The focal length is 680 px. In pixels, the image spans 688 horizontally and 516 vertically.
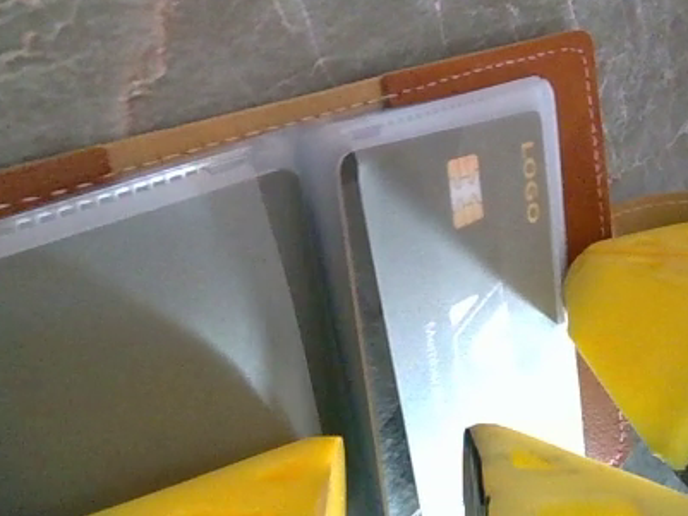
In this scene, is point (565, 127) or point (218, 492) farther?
point (565, 127)

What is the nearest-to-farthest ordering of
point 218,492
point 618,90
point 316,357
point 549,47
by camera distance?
point 218,492 < point 316,357 < point 549,47 < point 618,90

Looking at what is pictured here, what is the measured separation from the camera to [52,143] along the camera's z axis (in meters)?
0.082

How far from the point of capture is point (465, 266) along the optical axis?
0.114 meters

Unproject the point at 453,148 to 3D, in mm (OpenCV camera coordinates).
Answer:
(18, -18, 109)

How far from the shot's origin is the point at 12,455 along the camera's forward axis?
82mm

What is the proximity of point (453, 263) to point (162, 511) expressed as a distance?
59 millimetres

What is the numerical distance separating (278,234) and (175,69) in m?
0.027

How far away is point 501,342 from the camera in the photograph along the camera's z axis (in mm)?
123

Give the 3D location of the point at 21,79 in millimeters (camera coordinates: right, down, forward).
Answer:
(-37, -21, 79)

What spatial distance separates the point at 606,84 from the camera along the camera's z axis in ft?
0.490

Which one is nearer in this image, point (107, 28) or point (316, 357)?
point (107, 28)

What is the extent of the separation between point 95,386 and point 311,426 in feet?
0.110

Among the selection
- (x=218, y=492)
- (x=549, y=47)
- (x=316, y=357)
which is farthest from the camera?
(x=549, y=47)

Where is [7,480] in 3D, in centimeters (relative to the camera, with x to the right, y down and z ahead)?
(-3.9, 2.6, 8.2)

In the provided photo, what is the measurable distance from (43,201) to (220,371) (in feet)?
0.106

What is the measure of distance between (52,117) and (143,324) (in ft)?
0.091

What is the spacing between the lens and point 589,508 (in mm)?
70

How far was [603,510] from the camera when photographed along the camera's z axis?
0.070 m

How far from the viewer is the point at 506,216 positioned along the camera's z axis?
119 mm

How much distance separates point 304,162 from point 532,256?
0.169 feet

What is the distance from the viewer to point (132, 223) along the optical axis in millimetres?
87

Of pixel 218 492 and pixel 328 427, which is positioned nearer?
pixel 218 492
